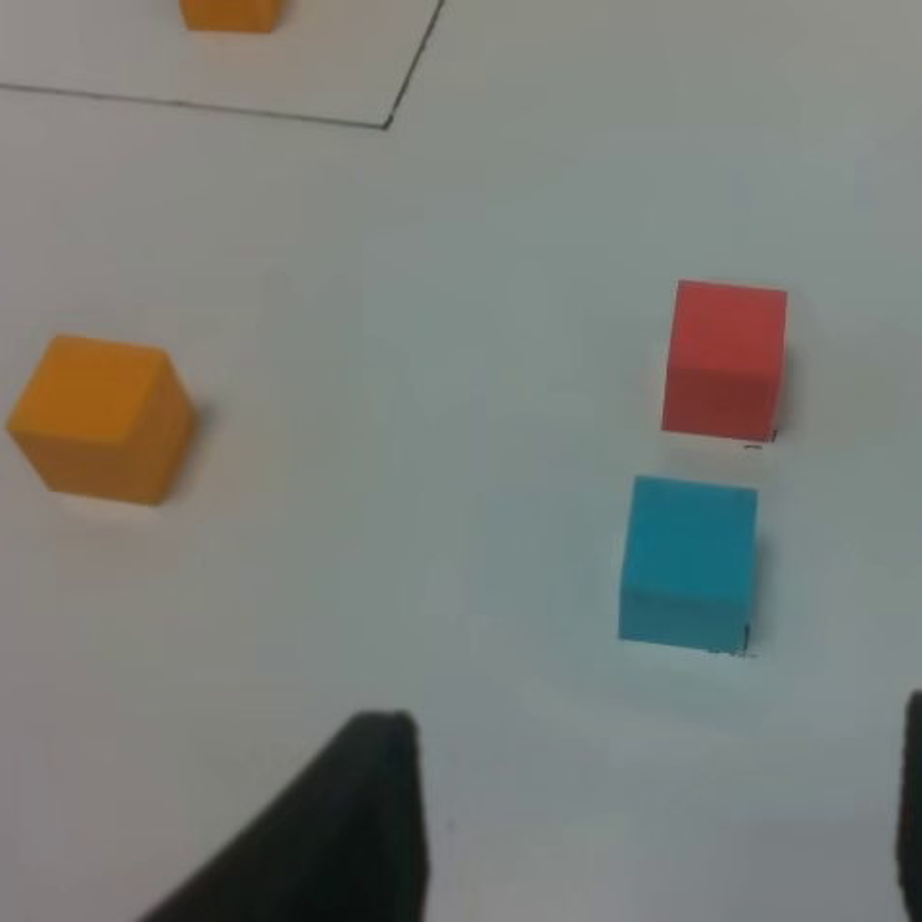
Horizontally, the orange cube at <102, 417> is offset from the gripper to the left.
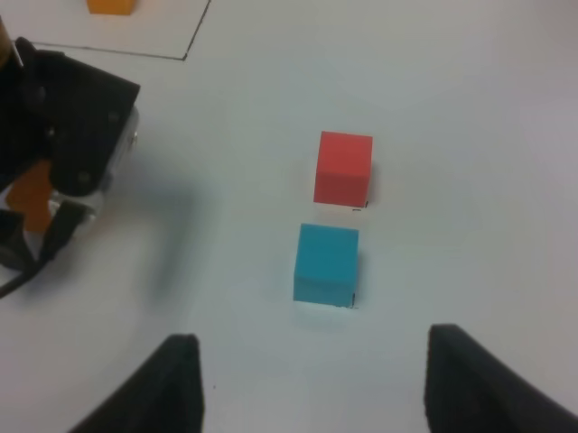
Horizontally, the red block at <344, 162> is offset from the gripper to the right.
